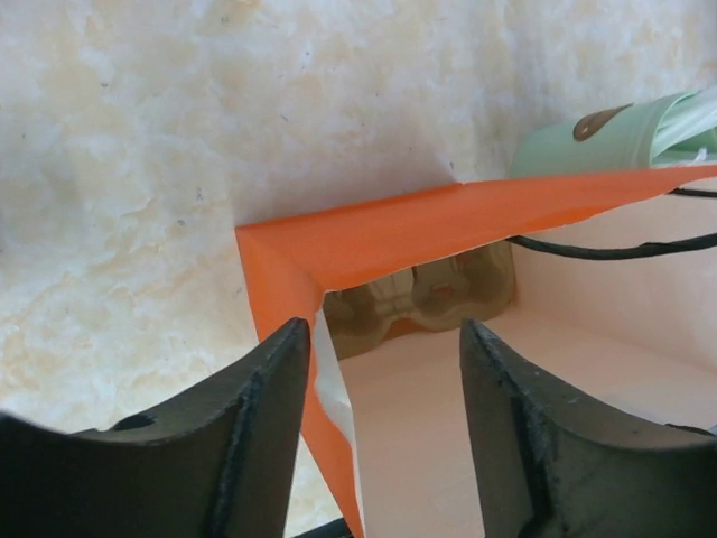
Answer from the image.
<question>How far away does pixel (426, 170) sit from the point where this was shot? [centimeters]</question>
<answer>About 44.1 cm.</answer>
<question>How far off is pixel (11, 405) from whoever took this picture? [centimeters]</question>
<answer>Estimated at 35.8 cm.</answer>
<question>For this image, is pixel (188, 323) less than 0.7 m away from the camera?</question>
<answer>yes</answer>
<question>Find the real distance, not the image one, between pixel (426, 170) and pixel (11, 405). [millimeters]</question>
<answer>Somewhere around 373 mm.</answer>
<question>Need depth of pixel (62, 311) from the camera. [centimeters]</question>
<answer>About 36.1 cm from the camera.</answer>
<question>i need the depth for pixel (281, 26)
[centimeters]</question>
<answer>38.8 cm.</answer>
